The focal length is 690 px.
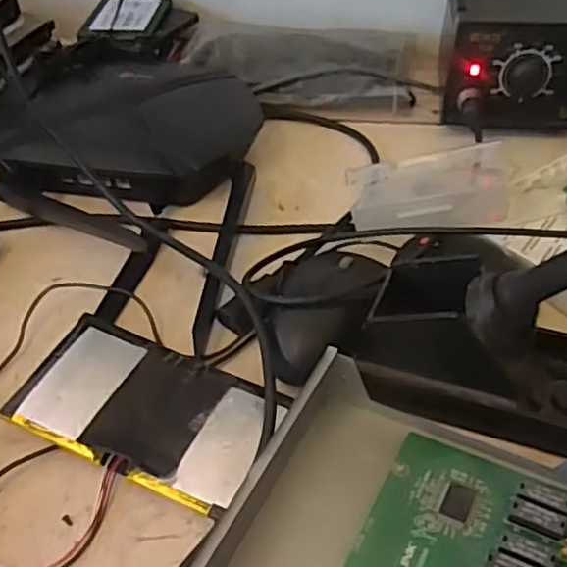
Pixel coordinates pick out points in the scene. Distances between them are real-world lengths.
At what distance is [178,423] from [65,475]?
0.221 feet

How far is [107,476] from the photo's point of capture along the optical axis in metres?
0.356

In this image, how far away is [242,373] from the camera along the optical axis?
0.401m

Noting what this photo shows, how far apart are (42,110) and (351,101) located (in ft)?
0.822

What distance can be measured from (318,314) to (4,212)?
0.280m

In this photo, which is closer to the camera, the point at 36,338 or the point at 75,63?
the point at 36,338

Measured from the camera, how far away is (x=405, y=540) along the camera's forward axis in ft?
1.053

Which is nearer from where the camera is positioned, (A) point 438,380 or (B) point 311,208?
(A) point 438,380

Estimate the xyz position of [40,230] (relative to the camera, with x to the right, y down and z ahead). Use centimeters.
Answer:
(-17.9, -3.8, 51.1)

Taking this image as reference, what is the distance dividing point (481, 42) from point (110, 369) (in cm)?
36.4

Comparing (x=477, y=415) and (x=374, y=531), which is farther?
(x=477, y=415)

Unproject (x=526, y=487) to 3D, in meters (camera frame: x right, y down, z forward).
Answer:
(0.119, 0.100, 0.331)

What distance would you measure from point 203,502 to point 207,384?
0.074 metres

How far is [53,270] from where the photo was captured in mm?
482

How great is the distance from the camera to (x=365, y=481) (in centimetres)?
36.2

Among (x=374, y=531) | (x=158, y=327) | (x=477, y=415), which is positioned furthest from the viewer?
(x=158, y=327)

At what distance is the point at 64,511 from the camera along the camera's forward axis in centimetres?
34.5

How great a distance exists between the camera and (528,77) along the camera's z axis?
544 millimetres

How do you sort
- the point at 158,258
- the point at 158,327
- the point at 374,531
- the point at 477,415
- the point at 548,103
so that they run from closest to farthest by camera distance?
the point at 374,531, the point at 477,415, the point at 158,327, the point at 158,258, the point at 548,103

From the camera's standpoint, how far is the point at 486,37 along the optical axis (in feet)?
1.757

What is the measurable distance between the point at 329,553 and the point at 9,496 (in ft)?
0.562

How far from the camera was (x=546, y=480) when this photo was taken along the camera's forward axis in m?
0.336

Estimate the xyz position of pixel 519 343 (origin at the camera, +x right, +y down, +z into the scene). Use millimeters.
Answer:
(120, 32, 352)
